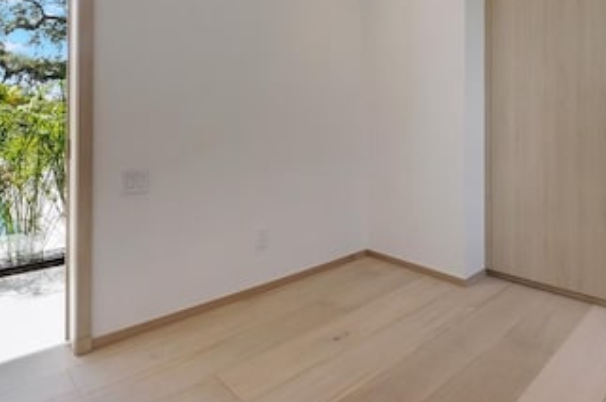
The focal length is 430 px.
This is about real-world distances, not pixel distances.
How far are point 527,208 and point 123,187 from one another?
7.16 feet

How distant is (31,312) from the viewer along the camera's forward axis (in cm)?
268

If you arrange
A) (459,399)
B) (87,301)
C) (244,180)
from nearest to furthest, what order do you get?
1. (459,399)
2. (87,301)
3. (244,180)

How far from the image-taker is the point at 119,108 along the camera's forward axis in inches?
80.0

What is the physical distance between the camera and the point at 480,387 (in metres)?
1.71

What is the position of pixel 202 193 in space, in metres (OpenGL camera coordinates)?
(-0.50, 0.07, -2.37)

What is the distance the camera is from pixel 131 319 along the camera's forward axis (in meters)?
2.25

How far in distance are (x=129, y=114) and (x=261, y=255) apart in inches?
43.0

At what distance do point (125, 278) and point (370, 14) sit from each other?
2241mm

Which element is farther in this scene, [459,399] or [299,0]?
[299,0]

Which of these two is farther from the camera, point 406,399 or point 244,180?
point 244,180

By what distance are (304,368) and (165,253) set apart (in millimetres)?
886

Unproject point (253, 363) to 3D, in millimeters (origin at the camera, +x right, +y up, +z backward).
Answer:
(-178, -645, -1996)

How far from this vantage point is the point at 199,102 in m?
2.26

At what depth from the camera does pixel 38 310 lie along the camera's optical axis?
2705 mm

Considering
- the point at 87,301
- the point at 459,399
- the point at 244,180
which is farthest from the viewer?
the point at 244,180

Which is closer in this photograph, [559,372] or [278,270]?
[559,372]

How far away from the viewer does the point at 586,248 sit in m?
2.24

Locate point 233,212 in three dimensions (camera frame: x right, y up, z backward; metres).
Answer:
(-0.36, -0.03, -2.51)

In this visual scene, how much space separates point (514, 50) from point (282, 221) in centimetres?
177

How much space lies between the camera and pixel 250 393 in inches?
70.8

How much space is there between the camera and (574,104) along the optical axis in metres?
2.13

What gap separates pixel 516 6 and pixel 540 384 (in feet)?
6.48
